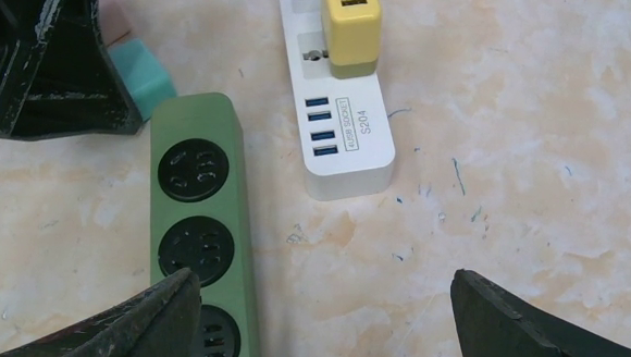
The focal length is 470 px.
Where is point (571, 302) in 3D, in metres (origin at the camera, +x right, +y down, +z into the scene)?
(0.136, 0.065, 0.238)

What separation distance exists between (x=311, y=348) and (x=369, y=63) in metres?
0.154

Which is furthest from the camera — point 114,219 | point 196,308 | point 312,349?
point 114,219

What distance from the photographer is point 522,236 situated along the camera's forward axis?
25.5 cm

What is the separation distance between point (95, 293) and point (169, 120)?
0.101m

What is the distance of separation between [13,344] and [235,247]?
0.128m

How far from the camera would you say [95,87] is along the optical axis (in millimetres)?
246

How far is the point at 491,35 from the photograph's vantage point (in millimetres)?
319

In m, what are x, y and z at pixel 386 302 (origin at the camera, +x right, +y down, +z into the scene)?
(0.038, 0.065, 0.243)

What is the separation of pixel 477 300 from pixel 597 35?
0.278 metres

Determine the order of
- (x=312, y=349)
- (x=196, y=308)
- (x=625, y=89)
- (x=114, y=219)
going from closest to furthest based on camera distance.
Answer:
1. (x=196, y=308)
2. (x=312, y=349)
3. (x=114, y=219)
4. (x=625, y=89)

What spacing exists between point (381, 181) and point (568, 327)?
6.66 inches

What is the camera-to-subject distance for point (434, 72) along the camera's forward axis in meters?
0.307

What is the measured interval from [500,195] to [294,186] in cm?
12.0

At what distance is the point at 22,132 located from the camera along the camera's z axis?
23.0cm

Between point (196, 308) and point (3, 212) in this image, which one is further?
point (3, 212)

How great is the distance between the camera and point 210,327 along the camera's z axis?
0.213 metres

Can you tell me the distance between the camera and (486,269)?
0.813ft

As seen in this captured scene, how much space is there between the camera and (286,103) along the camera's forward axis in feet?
0.988

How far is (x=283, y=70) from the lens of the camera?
0.313 m

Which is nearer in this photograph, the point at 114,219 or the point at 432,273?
the point at 432,273

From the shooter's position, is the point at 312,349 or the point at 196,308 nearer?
the point at 196,308

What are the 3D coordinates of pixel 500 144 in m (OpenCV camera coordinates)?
(0.113, -0.021, 0.282)
